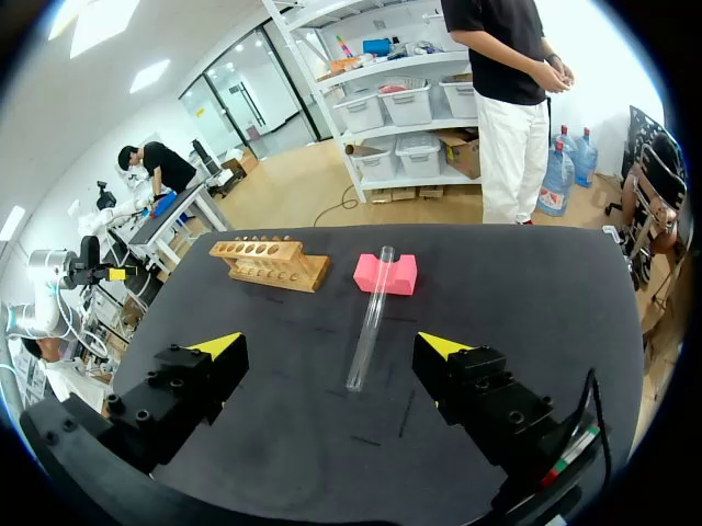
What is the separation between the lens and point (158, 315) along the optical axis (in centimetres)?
52.5

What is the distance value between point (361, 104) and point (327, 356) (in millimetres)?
1390

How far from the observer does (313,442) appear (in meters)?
0.213

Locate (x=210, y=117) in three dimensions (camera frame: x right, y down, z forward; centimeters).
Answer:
(-261.3, -283.8, 361.0)

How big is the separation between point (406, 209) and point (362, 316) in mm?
1403

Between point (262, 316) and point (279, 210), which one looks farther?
point (279, 210)

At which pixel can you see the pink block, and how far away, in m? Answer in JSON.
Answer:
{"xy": [405, 275], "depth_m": 0.288}

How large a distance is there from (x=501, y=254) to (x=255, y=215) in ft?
8.352

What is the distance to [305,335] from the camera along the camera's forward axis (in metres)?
0.326

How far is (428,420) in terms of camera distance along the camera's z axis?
0.189 m

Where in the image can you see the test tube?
[370, 316]

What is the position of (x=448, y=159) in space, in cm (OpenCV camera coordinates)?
(78.1, -68.3, 140.8)

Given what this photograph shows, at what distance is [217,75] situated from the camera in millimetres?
2980

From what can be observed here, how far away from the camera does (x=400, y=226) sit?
0.402 metres

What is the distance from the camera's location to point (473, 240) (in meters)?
0.321

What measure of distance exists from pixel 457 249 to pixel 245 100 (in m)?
4.746

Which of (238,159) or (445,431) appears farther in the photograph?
(238,159)

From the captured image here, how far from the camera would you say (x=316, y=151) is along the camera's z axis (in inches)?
120.86

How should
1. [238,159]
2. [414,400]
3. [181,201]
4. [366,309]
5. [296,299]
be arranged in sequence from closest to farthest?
[414,400] < [366,309] < [296,299] < [181,201] < [238,159]
